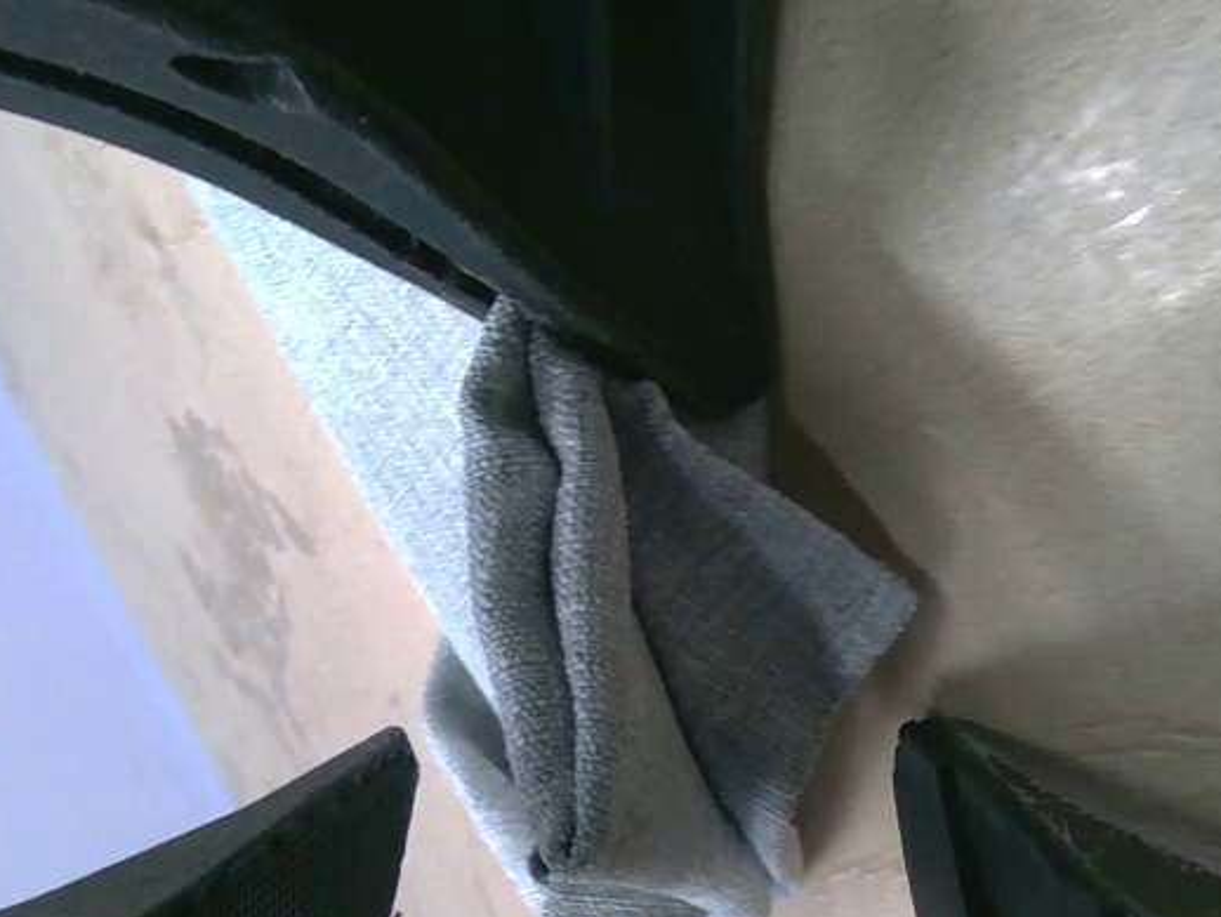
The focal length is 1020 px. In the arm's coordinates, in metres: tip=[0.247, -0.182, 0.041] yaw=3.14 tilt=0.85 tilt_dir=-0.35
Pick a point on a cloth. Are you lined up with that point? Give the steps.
Cloth: pixel (670, 623)
Spot straight below the gripper: (809, 661)
Gap right in the picture ~ 0.001 m
Gap up in the picture ~ 0.023 m
Picture right, in the arm's axes = (cos(yaw), sin(yaw)) = (cos(3.14), sin(3.14)) = (-1.000, 0.002)
Picture up, in the arm's axes = (-sin(yaw), cos(yaw)) = (-0.002, -1.000)
Move = gap right * picture right + gap up * picture up = 0.001 * (-1.000, 0.002) + 0.023 * (-0.002, -1.000) = (-0.001, -0.023) m
Target = tip + move = (0.247, -0.182) + (-0.001, -0.023) = (0.246, -0.205) m
Length of the move = sqrt((-0.001)**2 + (-0.023)**2) = 0.023 m
Lined up (within 0.02 m)? 0.023 >= 0.02, so no
